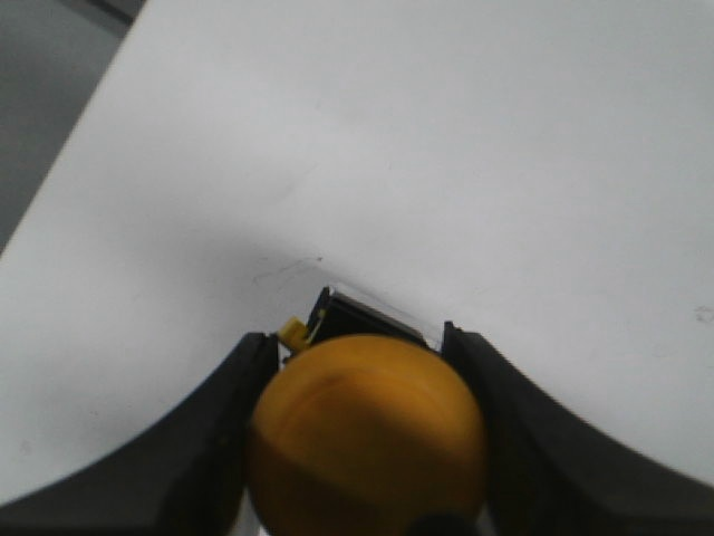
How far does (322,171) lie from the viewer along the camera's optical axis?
0.615ft

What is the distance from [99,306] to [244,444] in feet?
0.381

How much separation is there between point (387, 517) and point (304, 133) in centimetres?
13.1

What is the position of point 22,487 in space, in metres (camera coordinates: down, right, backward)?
(0.077, -0.106, -0.175)

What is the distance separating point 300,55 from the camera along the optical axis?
0.608ft

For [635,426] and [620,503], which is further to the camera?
[635,426]

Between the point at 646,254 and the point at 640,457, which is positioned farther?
the point at 646,254

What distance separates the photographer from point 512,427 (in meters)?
0.076

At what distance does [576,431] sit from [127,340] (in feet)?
0.485

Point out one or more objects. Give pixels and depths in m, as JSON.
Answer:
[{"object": "yellow button", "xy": [367, 439], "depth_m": 0.086}, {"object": "white table", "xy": [446, 156], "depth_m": 0.194}]

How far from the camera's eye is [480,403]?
0.089m

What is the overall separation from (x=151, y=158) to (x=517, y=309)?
136 millimetres

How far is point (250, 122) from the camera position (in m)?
0.184

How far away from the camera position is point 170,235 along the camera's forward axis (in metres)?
0.181

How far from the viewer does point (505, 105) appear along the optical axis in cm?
19.7

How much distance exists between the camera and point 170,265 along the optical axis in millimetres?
181

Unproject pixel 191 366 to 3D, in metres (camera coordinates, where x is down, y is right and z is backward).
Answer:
(0.040, -0.055, -0.183)

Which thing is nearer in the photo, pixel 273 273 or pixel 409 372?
pixel 409 372
